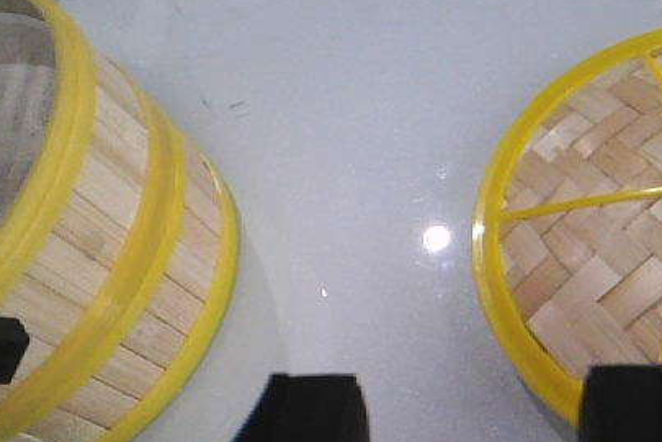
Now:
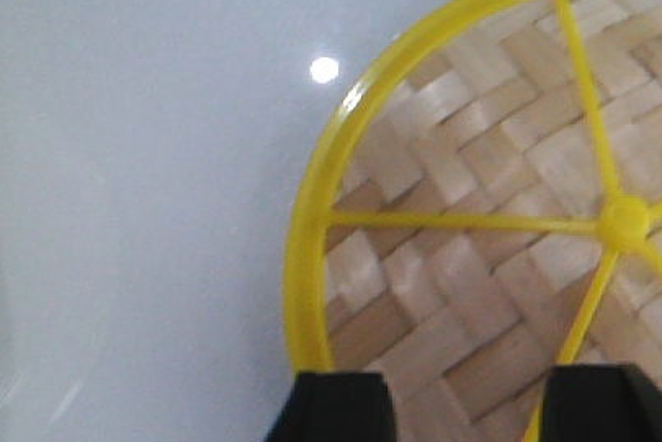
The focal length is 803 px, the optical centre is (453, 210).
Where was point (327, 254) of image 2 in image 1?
[502, 241]
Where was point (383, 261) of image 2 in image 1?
[543, 237]
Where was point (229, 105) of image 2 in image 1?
[415, 167]
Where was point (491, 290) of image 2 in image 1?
[625, 240]
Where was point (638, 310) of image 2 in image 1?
out of view
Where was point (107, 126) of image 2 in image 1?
[330, 192]
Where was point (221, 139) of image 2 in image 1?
[412, 190]
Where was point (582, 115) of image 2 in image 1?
out of view
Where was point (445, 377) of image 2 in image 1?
[600, 302]
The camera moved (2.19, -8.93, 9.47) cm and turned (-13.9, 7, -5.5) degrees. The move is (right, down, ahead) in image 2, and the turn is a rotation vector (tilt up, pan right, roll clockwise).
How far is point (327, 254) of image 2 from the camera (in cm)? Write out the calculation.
Match in image 1: (502, 241)
Lens distortion: small
Without the rotation = (502, 241) rotated by (13.9, -7, 5.5) degrees = (410, 44)
Shift in y = 44 - 254 = -210 px
Pixels from centre = 44 - 210 = -166 px
Depth = (focal length * move down - pixels from centre * move ahead) / shift = (803 * (-8.93) - (-166) * 9.47) / (-210) = (-7170.79 - (-1572.02)) / (-210) = -5598.77 / (-210) = 26.7 cm
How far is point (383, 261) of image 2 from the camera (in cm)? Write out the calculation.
Match in image 1: (543, 237)
Lens distortion: small
Without the rotation = (543, 237) rotated by (13.9, -7, 5.5) degrees = (451, 44)
Shift in y = 44 - 261 = -217 px
Pixels from centre = 44 - 210 = -166 px
Depth = (focal length * move down - pixels from centre * move ahead) / shift = (803 * (-8.93) - (-166) * 9.47) / (-217) = (-7170.79 - (-1572.02)) / (-217) = -5598.77 / (-217) = 25.8 cm
